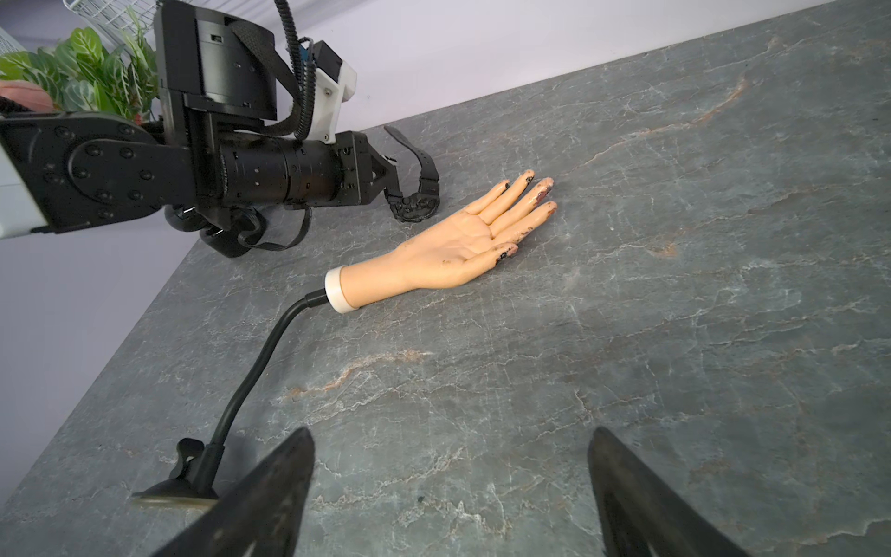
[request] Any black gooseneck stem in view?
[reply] Yep.
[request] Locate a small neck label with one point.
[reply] The camera can't see the small neck label from here.
